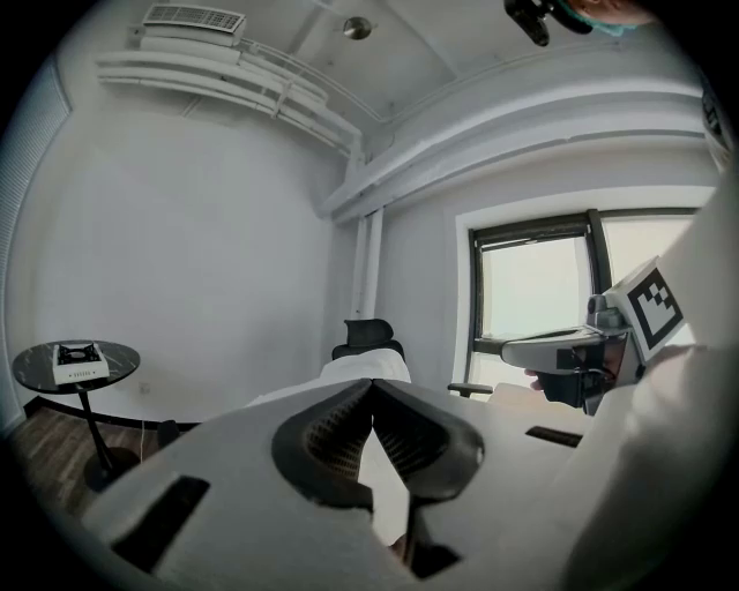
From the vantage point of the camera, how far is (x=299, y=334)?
60.56 inches

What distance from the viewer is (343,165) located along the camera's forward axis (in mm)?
1905

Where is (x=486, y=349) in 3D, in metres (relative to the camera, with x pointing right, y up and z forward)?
(0.882, -0.421, 1.146)

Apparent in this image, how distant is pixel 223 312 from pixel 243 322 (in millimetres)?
176

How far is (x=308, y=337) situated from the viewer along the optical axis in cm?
159.8

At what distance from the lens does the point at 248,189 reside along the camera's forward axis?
48.13 inches

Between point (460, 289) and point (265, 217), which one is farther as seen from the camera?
point (265, 217)

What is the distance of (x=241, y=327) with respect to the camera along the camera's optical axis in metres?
1.209

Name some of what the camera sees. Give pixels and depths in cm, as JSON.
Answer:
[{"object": "chair", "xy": [367, 336], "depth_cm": 103.2}]

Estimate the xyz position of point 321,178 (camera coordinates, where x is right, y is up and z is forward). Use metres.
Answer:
(-0.544, 1.295, 1.705)

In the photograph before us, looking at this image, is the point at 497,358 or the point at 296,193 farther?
the point at 296,193

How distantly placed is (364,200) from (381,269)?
2.121 feet

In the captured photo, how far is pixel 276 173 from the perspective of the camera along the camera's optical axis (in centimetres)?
137.7

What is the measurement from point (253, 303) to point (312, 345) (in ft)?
2.215

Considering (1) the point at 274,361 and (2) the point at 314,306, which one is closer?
(1) the point at 274,361

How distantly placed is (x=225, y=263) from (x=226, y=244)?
0.526 feet

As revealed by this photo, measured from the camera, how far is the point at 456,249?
1.123 m

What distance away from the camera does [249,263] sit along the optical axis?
49.88 inches
